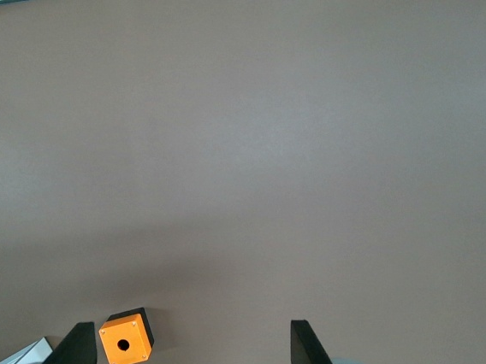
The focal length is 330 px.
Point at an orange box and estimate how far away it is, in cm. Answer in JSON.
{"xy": [126, 333], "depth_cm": 59.2}
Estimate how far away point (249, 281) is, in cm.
64.3
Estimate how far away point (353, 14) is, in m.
0.586
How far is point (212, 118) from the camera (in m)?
0.611
